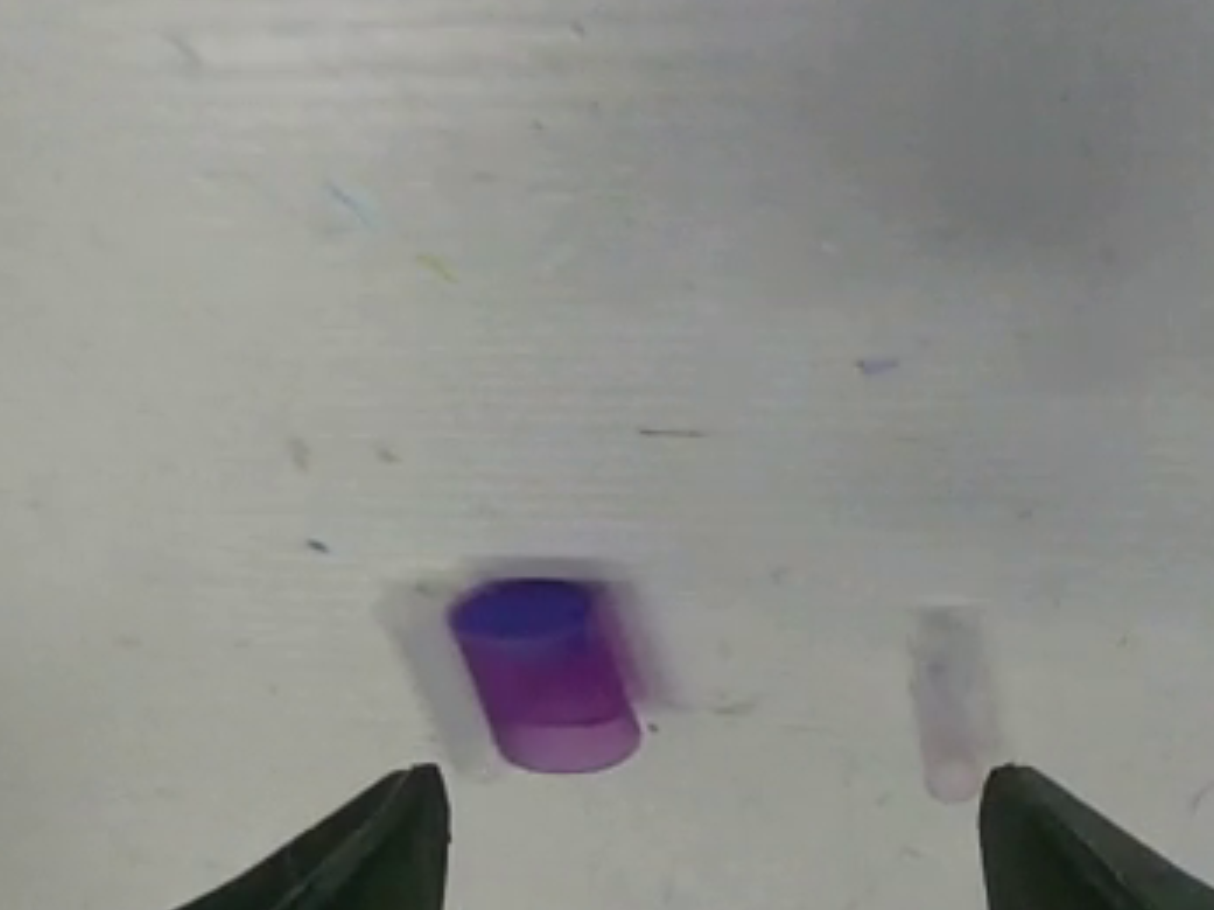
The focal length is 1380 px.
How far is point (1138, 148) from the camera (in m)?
0.159
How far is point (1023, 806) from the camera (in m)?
0.129
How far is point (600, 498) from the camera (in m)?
0.212
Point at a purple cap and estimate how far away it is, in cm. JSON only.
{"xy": [537, 642], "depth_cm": 21.7}
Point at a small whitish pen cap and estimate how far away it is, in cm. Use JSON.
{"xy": [949, 684], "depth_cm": 22.2}
